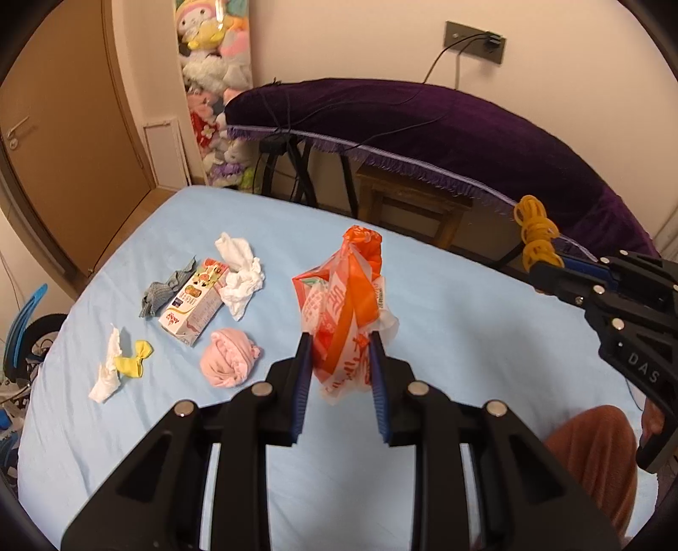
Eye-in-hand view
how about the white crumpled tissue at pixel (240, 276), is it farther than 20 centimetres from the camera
yes
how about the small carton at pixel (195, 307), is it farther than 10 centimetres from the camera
yes
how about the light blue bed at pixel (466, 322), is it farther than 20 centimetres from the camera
yes
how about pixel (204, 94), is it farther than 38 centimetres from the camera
yes
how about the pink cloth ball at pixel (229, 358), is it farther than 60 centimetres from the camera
no
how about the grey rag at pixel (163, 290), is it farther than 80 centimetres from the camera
no
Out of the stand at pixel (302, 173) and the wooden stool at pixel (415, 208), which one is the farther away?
the wooden stool
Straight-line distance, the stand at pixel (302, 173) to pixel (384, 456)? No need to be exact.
65 centimetres
